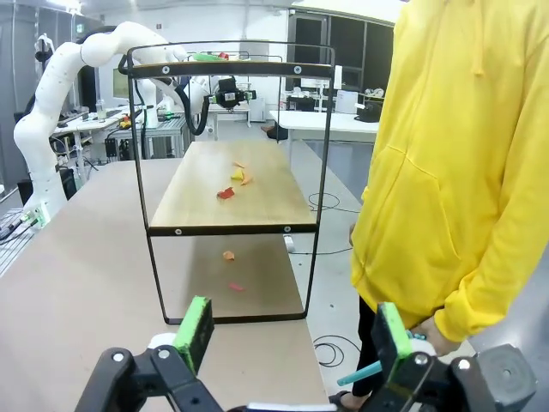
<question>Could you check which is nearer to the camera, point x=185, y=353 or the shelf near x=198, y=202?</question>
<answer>point x=185, y=353</answer>
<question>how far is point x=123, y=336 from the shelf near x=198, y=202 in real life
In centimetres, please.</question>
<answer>23.1 centimetres</answer>
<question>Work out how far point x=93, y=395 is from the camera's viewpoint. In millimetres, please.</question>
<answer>71 millimetres</answer>
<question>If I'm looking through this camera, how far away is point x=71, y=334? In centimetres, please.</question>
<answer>40.7 centimetres</answer>
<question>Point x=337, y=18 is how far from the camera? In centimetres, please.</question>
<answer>318.7 centimetres</answer>
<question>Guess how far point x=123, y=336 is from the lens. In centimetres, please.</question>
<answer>40.7 centimetres</answer>
